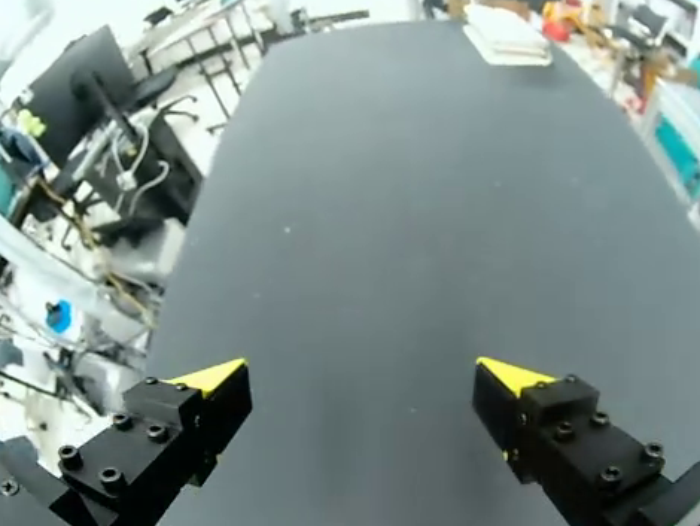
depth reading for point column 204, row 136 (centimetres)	183.3
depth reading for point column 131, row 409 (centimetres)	6.6
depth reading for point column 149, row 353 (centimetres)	28.6
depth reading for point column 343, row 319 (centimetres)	27.4
